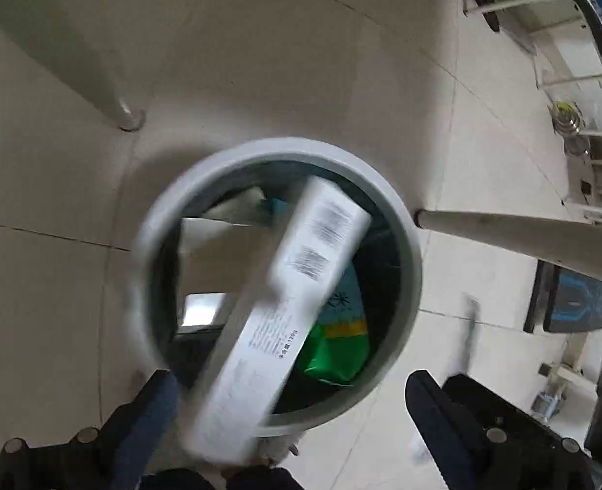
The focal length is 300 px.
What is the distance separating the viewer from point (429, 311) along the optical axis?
676 mm

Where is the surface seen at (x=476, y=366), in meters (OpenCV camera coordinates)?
(0.598, 0.383, 0.826)

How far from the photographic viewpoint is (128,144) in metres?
0.396

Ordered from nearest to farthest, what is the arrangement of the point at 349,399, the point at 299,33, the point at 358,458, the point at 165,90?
the point at 349,399
the point at 165,90
the point at 299,33
the point at 358,458

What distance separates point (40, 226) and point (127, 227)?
16.2cm

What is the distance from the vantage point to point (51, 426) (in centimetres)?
36.6

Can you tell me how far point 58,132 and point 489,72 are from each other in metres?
1.080

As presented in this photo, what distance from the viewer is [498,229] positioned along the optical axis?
409mm

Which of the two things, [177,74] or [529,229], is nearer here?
[529,229]

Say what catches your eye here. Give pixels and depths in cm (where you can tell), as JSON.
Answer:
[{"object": "blurred white box", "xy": [282, 313]}, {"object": "bin", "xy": [407, 269], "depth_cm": 27.3}]

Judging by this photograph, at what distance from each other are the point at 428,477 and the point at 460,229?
109.4 cm

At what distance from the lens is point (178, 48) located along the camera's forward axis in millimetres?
399

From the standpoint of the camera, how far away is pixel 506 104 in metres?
0.725

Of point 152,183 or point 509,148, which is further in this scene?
point 509,148

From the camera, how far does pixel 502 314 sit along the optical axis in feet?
2.756

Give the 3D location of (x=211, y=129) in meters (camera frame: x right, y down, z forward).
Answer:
(-0.140, -0.188, 0.443)

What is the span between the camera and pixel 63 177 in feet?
1.178

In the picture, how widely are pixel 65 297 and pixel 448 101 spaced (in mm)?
900
